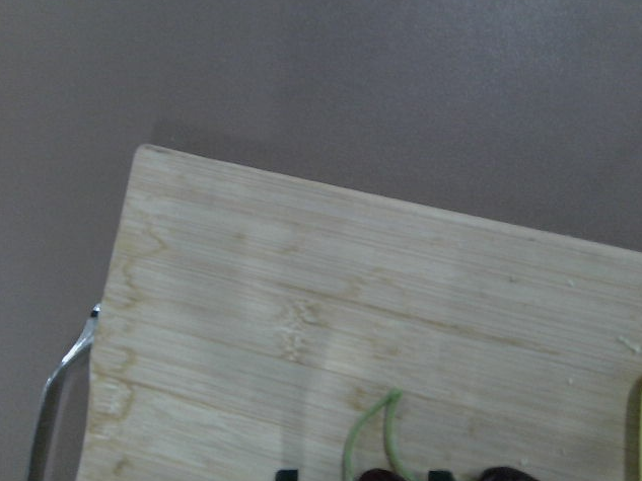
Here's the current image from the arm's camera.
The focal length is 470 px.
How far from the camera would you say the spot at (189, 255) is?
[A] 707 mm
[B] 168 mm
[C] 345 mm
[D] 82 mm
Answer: [B] 168 mm
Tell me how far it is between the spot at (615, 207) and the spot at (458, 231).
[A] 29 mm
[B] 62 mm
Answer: [B] 62 mm
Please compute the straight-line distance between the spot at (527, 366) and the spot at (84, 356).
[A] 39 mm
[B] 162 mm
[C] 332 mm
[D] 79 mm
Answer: [B] 162 mm
